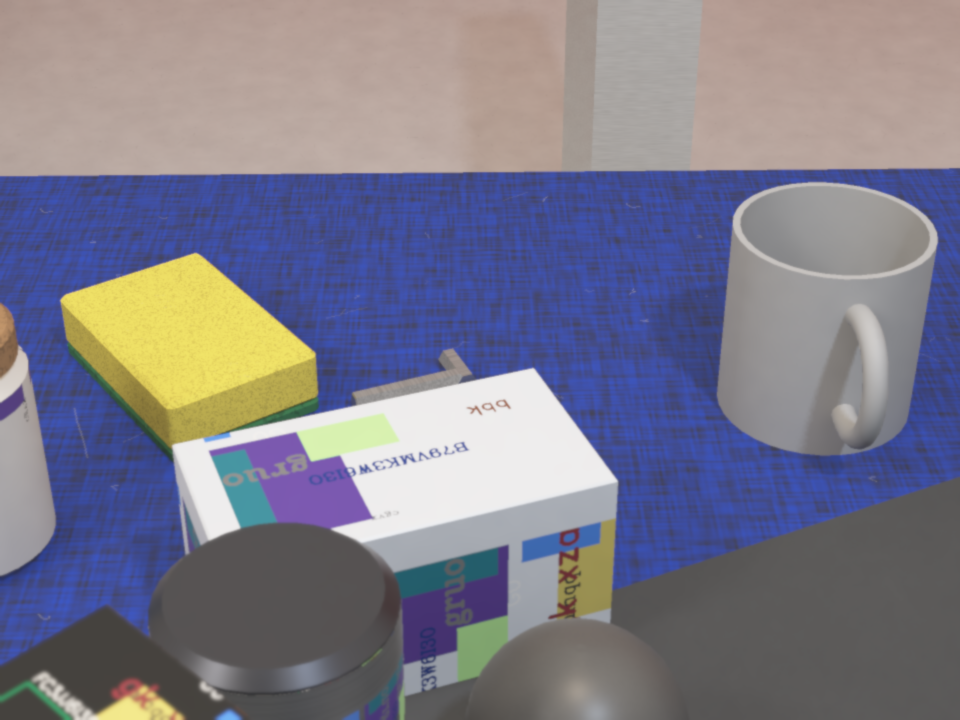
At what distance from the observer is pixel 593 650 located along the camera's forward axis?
0.494m

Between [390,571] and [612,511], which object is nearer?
[390,571]

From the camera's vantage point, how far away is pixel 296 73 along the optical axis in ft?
9.512

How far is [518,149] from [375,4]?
67.7cm

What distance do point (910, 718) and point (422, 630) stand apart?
0.551ft

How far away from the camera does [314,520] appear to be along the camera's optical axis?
0.540 meters

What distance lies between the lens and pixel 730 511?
66.5cm

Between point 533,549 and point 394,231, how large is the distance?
1.089 feet

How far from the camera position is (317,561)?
447mm

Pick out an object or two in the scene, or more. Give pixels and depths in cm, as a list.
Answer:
- hex key (419, 383): 72.8 cm
- sponge (189, 353): 70.7 cm

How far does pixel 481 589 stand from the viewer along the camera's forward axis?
1.842ft

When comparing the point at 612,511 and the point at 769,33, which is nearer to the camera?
the point at 612,511

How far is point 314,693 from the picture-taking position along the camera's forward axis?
415mm

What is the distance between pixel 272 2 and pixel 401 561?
108.94 inches

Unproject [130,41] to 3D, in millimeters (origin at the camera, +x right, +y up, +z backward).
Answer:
(-631, 575, -3020)

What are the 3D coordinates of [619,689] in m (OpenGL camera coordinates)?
(0.041, -0.096, -0.486)

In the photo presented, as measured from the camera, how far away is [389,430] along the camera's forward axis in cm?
58.2

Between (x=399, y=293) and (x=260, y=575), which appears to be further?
(x=399, y=293)
